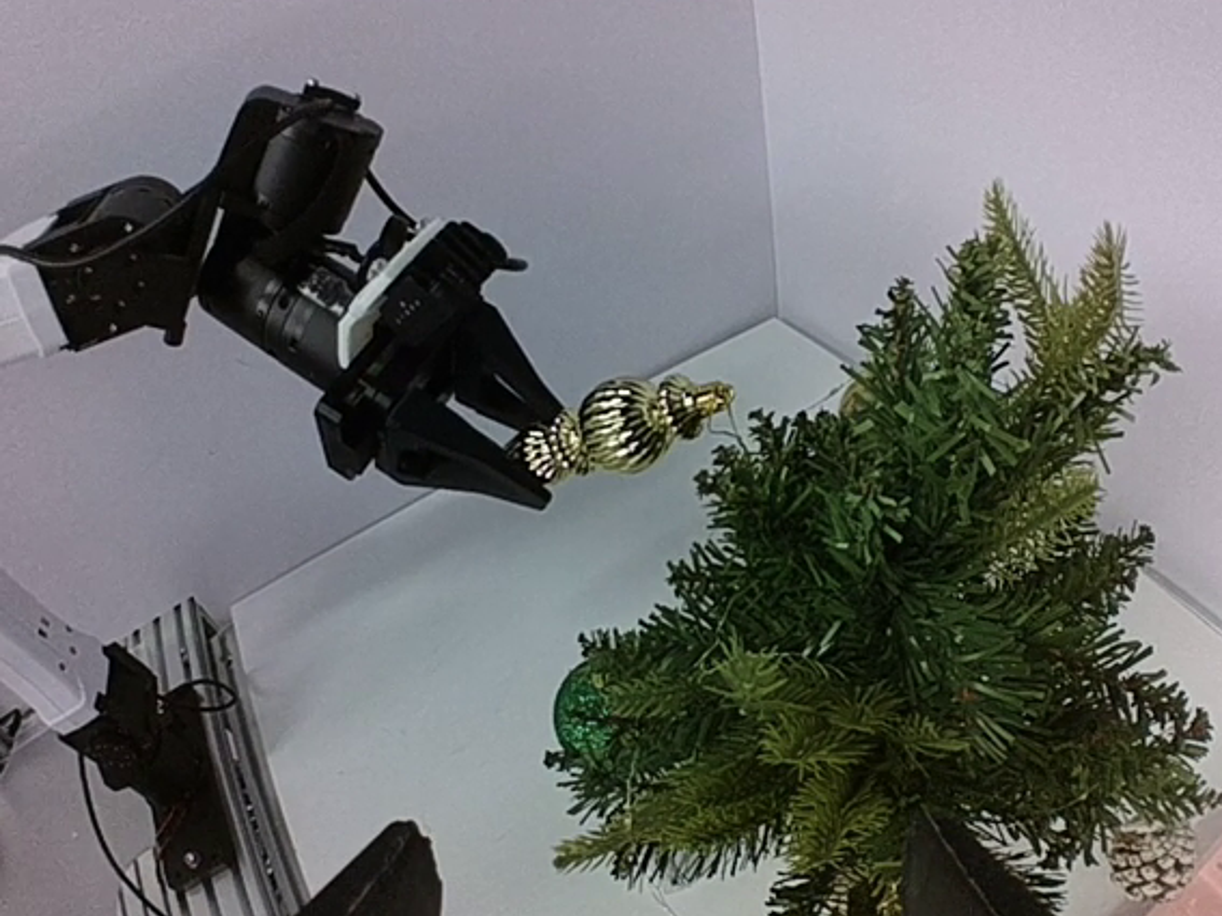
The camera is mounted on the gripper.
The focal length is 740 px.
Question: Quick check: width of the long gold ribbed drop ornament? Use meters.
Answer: Roughly 0.039 meters

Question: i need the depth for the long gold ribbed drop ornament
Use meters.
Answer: Roughly 0.287 meters

